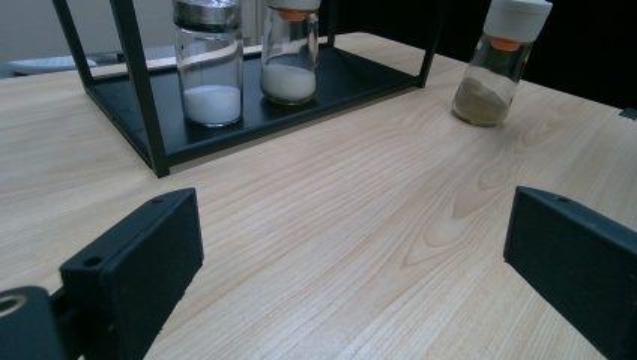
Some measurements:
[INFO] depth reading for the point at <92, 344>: 6.1 centimeters
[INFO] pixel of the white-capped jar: <290, 51>
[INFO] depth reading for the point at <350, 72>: 49.7 centimeters
